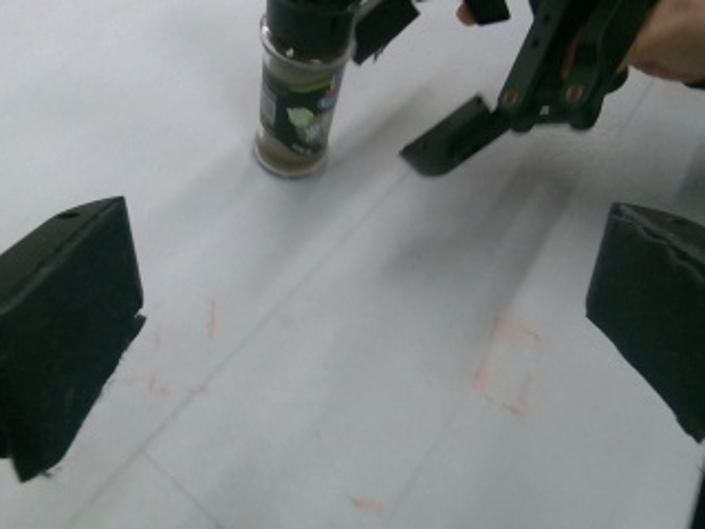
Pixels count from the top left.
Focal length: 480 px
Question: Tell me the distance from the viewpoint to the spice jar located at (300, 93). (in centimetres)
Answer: 21.3 cm

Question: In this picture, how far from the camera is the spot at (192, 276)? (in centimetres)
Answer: 22.2 cm

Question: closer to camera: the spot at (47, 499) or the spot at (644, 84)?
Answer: the spot at (47, 499)

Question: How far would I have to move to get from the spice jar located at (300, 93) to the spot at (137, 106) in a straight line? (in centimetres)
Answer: 11.3 cm

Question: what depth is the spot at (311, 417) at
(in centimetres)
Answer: 20.1 cm

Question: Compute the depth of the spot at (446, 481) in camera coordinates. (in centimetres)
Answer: 20.0 cm

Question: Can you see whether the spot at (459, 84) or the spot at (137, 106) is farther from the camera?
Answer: the spot at (459, 84)

